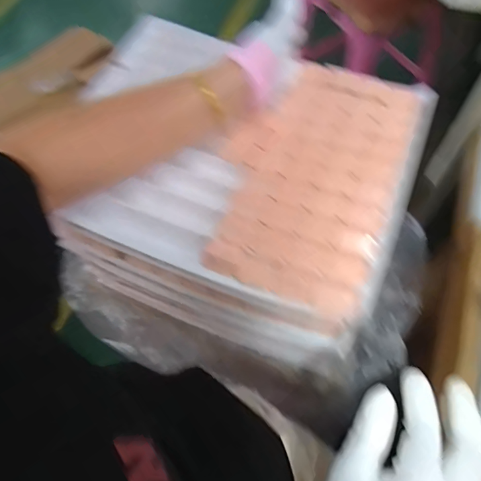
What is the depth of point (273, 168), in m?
0.457
